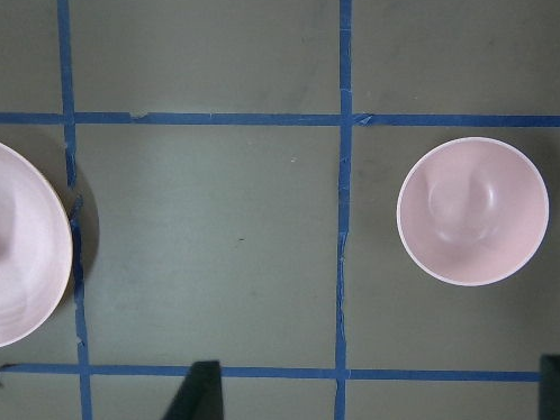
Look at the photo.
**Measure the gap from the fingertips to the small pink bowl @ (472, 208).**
approximately 31.7 centimeters

